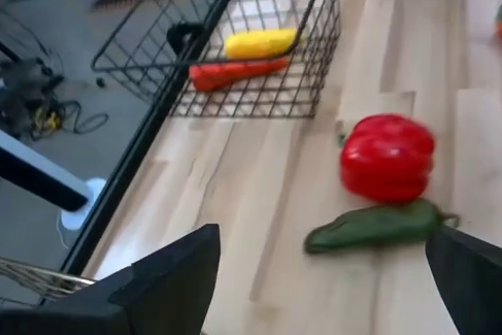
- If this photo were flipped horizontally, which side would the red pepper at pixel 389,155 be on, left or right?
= left
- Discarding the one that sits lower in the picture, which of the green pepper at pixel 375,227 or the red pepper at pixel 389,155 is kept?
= the red pepper
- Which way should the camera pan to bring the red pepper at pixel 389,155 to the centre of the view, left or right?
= right
